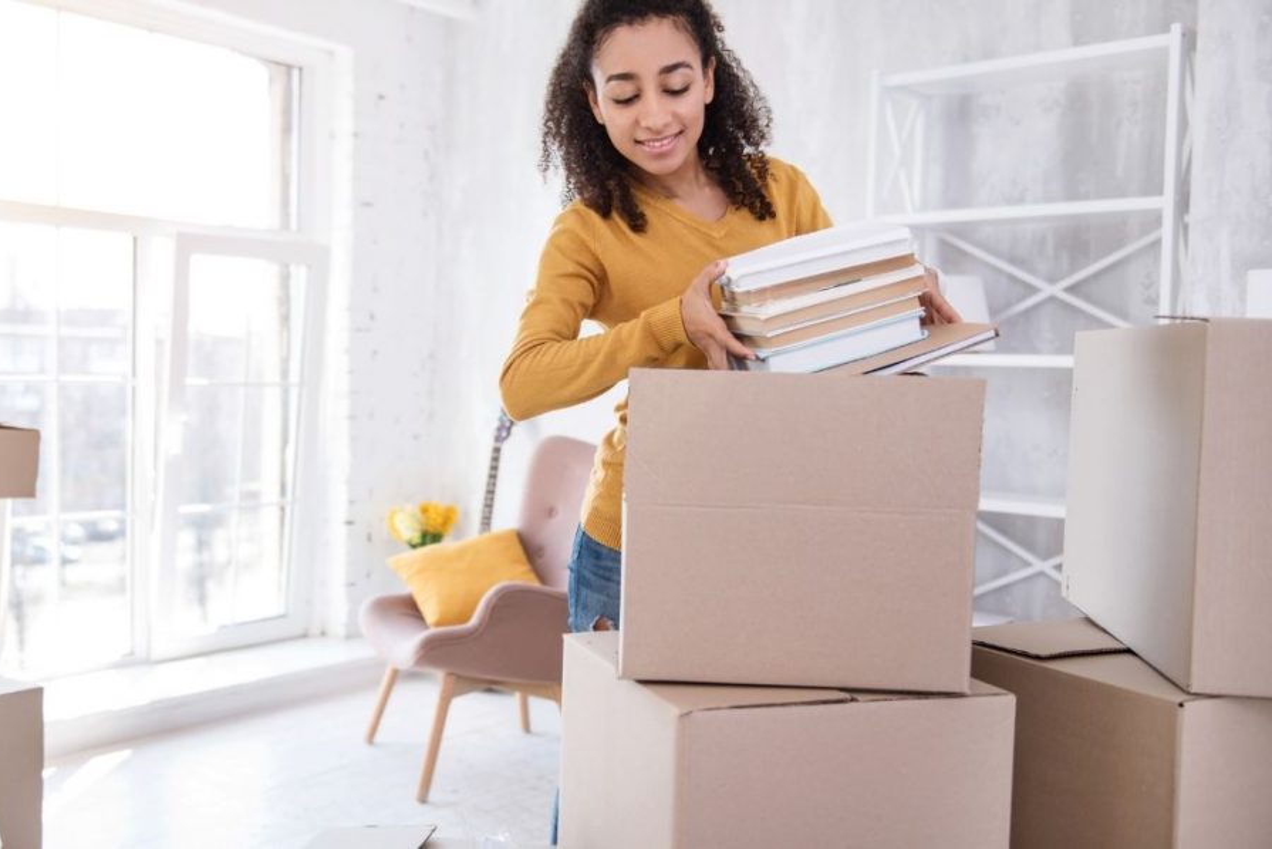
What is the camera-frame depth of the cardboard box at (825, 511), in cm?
106.2
